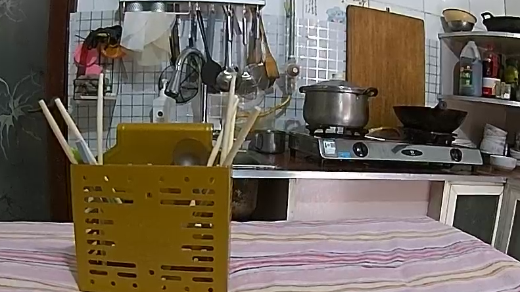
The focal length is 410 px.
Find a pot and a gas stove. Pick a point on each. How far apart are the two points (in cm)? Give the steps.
Pot: at (337, 101), depth ≈ 134.2 cm
Gas stove: at (326, 149), depth ≈ 126.4 cm
Offset across the image ≈ 19.2 cm
Depth offset = 134.2 - 126.4 = 7.8 cm
Straight-line distance = √(offset across the image² + depth offset²) = √(19.2² + 7.8²) = 20.7 cm
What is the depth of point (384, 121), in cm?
176.7
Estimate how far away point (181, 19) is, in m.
1.540
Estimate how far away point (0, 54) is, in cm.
155.3
